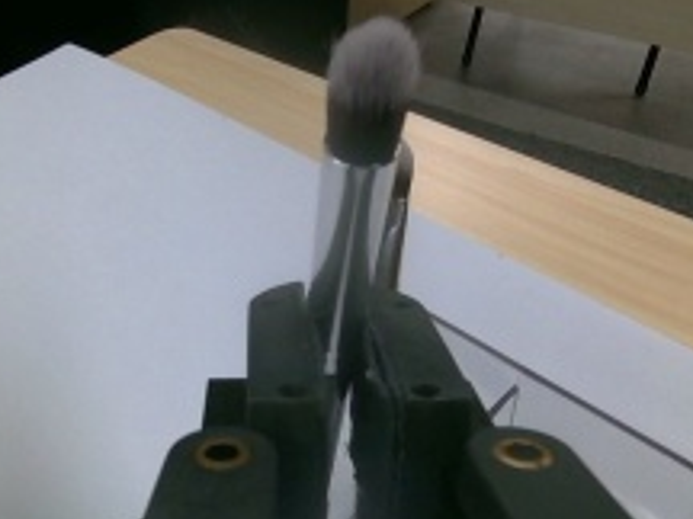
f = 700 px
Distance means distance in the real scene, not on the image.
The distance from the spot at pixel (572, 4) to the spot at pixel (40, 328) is 1.344 m.
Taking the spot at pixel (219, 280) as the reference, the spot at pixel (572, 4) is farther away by 1.083 m.
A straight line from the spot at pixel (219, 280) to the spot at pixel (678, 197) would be 1.319 m long.
